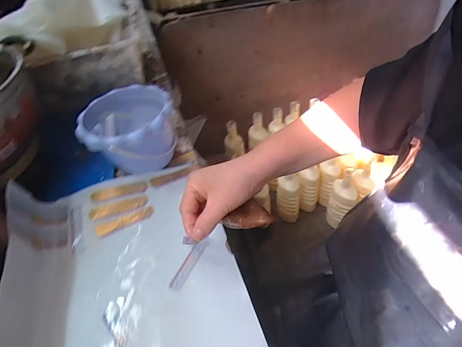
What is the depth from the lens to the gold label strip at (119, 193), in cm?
51.6
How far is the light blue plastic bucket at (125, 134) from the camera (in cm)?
53.8
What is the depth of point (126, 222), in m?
0.485
